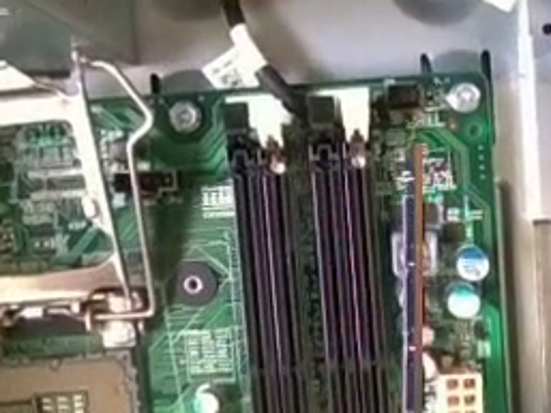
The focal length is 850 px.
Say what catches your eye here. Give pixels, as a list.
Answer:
- ram (417, 298)

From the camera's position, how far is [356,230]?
0.706 ft

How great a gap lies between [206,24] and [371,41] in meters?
0.04

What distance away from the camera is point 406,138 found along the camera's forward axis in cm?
21.8

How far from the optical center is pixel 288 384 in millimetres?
219

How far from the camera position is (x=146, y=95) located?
0.735ft

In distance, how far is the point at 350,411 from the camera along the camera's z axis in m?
0.22

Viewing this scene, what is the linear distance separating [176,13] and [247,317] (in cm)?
8.3

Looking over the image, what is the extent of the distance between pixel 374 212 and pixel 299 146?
0.084 feet

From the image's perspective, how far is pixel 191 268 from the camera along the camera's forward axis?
22.4 centimetres

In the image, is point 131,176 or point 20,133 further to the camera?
point 20,133

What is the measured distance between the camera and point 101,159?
0.20 metres

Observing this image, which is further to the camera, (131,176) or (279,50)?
(279,50)

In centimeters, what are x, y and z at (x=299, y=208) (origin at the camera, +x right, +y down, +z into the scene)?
(0.6, 0.1, 21.5)

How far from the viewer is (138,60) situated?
234mm

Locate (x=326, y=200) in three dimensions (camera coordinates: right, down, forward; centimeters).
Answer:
(1.3, -0.1, 21.4)
